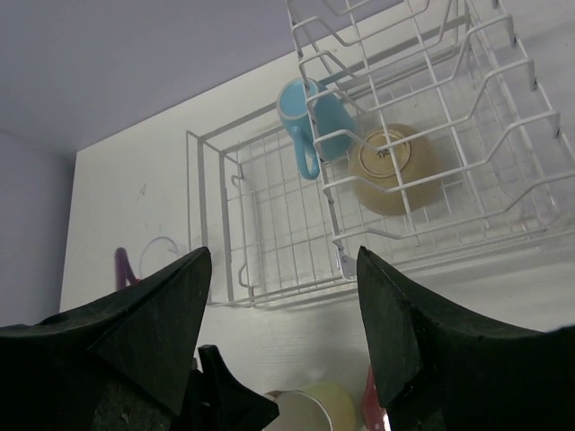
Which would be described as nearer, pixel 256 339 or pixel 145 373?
pixel 145 373

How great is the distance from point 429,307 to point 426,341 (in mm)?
16

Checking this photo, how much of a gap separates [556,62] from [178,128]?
25.60 inches

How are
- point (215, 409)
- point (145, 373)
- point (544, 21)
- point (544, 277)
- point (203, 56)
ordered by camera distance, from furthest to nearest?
point (203, 56), point (544, 21), point (544, 277), point (215, 409), point (145, 373)

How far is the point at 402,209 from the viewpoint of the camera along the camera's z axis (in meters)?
0.422

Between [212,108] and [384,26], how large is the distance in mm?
355

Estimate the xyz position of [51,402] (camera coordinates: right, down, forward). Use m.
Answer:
(-0.041, 0.032, 0.058)

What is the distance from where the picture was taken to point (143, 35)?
58.7 cm

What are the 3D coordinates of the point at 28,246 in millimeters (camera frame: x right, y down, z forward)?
(-598, 75, 783)

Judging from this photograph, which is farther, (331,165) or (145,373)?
(331,165)

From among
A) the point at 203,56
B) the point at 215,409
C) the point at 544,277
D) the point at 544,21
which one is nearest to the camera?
the point at 215,409

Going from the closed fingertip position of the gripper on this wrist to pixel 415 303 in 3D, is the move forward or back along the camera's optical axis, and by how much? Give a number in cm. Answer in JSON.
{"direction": "back", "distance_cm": 6.1}

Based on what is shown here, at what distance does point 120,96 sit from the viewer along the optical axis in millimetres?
724

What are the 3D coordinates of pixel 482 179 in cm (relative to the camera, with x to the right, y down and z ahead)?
(24.0, -4.4, 45.0)

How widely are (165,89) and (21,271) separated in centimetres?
50.6

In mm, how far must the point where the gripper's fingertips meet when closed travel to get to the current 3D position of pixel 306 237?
394

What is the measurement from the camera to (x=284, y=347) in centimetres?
51.3

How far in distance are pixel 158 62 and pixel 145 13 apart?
10.5cm

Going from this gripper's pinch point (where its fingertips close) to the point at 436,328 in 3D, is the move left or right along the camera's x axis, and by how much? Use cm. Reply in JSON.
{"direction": "right", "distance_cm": 3.3}

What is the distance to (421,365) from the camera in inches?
2.83

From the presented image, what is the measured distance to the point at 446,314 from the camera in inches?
3.15

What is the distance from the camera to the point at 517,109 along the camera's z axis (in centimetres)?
45.0

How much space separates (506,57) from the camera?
1.530ft

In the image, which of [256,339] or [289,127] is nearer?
[289,127]

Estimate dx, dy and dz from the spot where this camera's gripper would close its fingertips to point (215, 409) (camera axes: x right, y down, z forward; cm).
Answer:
(-6.5, 15.5, 16.1)

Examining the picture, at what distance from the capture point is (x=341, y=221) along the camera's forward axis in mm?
522

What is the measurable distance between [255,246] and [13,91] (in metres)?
0.572
